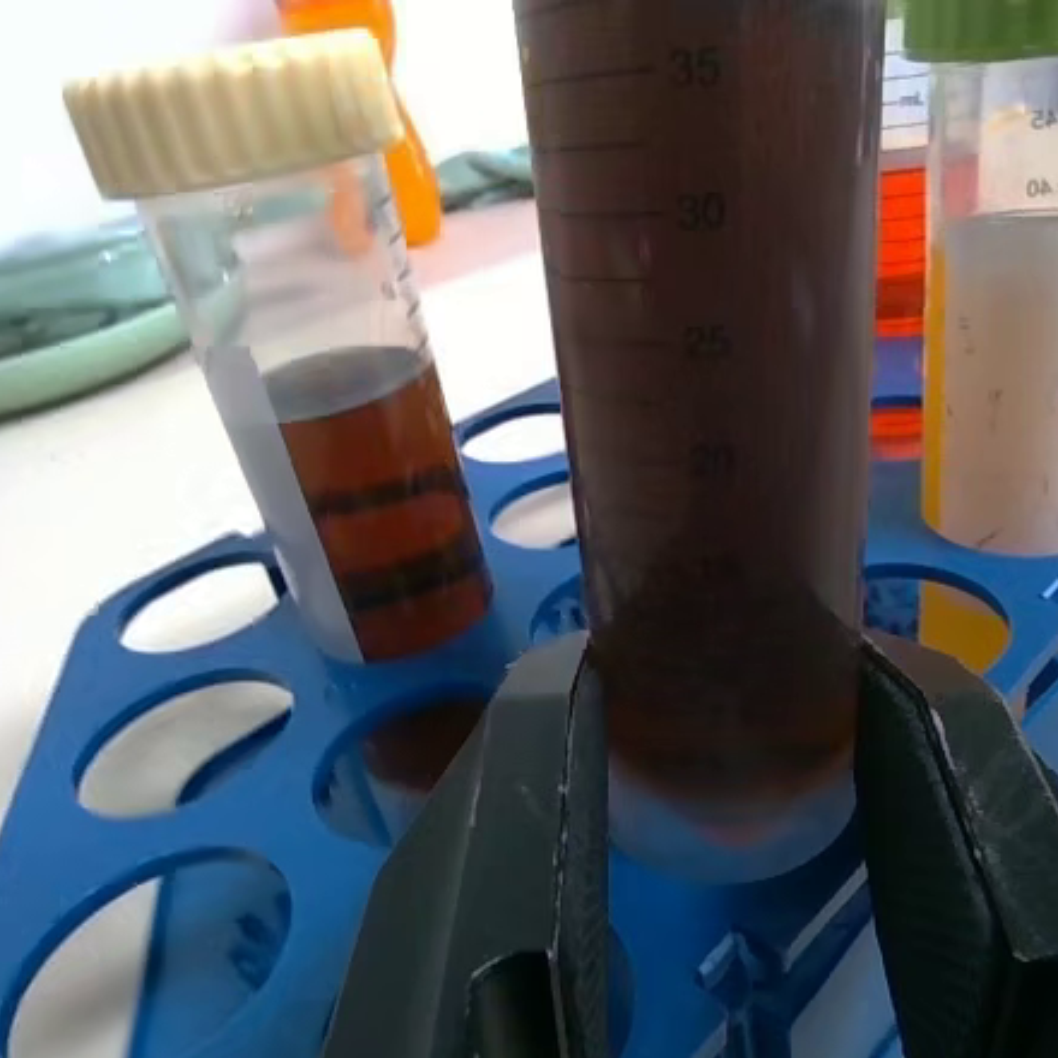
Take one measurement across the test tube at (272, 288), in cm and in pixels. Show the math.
Physical span: about 7.4 cm
Edge pixels: (217, 51), (360, 659)
Span in pixels = sqrt((360 - 217)^2 + (659 - 51)^2) = 625 px
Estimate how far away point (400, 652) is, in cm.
13.2
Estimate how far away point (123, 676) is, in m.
0.139
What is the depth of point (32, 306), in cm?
40.4
